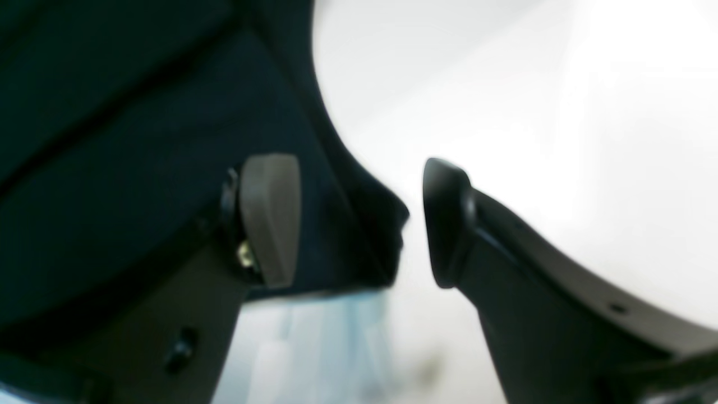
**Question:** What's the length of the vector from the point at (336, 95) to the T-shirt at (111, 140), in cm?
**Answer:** 11.0 centimeters

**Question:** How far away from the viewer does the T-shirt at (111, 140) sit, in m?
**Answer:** 0.145 meters

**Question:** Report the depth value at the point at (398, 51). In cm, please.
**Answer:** 17.1 centimeters

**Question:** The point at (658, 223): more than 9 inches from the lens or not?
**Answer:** No

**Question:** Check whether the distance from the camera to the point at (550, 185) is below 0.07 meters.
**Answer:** No

